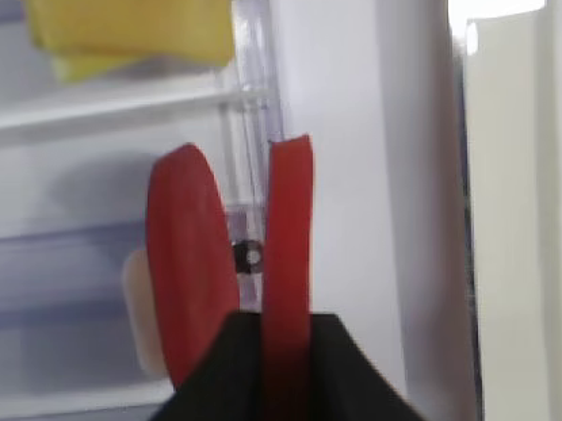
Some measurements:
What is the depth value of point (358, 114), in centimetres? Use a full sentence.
Along the camera's viewing axis, point (358, 114) is 22.8 centimetres out.
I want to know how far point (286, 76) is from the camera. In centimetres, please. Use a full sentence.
The camera is separated from point (286, 76) by 22.7 centimetres.
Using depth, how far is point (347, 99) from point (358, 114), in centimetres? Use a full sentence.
Taking depth into account, point (347, 99) and point (358, 114) are 0.6 centimetres apart.
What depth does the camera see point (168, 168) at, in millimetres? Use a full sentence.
The z-distance from the camera to point (168, 168) is 176 millimetres.
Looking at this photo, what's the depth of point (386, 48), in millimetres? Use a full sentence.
From the lens, point (386, 48) is about 222 millimetres away.
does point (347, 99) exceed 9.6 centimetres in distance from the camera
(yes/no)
yes
